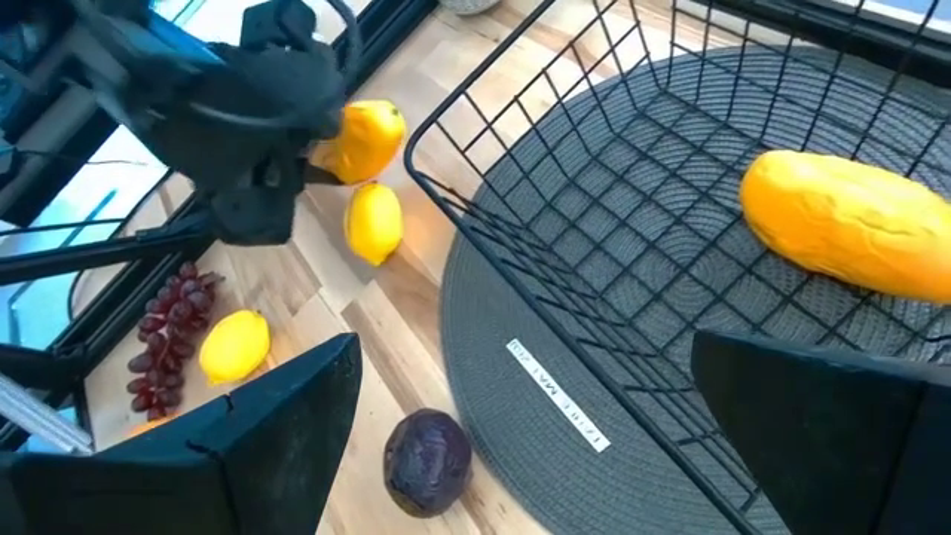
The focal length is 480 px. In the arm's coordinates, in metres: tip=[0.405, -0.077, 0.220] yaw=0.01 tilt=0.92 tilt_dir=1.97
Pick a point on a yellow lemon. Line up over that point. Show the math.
Yellow lemon: pixel (235, 347)
Where the gripper would land: (626, 418)
Gap right in the picture ≈ -0.348 m
Gap up in the picture ≈ 0.098 m
Picture right, in the arm's axes = (cos(yaw), sin(yaw)) = (cos(0.01), sin(0.01)) = (1.000, 0.010)
Picture up, in the arm's axes = (-sin(yaw), cos(yaw)) = (-0.010, 1.000)
Move = gap right × picture right + gap up × picture up = -0.348 × (1.000, 0.010) + 0.098 × (-0.010, 1.000) = (-0.349, 0.095) m
Goal = tip + move = (0.405, -0.077) + (-0.349, 0.095) = (0.056, 0.018) m
Length of the move = √((-0.349)² + 0.095²) = 0.362 m
Lined up already (within 0.02 m)? 0.362 ≥ 0.02, so no
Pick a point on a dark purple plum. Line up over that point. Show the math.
Dark purple plum: pixel (427, 455)
Where the gripper would land: (626, 418)
Gap right in the picture ≈ -0.139 m
Gap up in the picture ≈ -0.001 m
Picture right, in the arm's axes = (cos(yaw), sin(yaw)) = (cos(0.01), sin(0.01)) = (1.000, 0.010)
Picture up, in the arm's axes = (-sin(yaw), cos(yaw)) = (-0.010, 1.000)
Move = gap right × picture right + gap up × picture up = -0.139 × (1.000, 0.010) + (-0.001) × (-0.010, 1.000) = (-0.139, -0.002) m
Goal = tip + move = (0.405, -0.077) + (-0.139, -0.002) = (0.266, -0.079) m
Length of the move = √((-0.139)² + (-0.002)²) = 0.139 m
Lined up already (within 0.02 m)? 0.139 ≥ 0.02, so no
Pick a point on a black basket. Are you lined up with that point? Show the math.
Black basket: pixel (609, 153)
Where the gripper would land: (626, 418)
Gap right in the picture ≈ -0.009 m
Gap up in the picture ≈ 0.220 m
Picture right, in the arm's axes = (cos(yaw), sin(yaw)) = (cos(0.01), sin(0.01)) = (1.000, 0.010)
Picture up, in the arm's axes = (-sin(yaw), cos(yaw)) = (-0.010, 1.000)
Move = gap right × picture right + gap up × picture up = -0.009 × (1.000, 0.010) + 0.220 × (-0.010, 1.000) = (-0.011, 0.220) m
Goal = tip + move = (0.405, -0.077) + (-0.011, 0.220) = (0.394, 0.143) m
Length of the move = √((-0.011)² + 0.220²) = 0.220 m
Lined up (within 0.02 m)? 0.220 ≥ 0.02, so no
